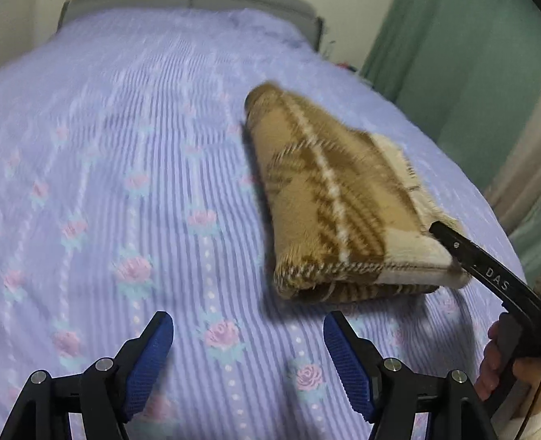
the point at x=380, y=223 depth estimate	14 cm.
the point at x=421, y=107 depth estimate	139 cm.
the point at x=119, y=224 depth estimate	15 cm.
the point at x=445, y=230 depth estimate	17 cm.
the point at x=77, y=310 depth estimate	10 cm.
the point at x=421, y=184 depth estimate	23 cm.
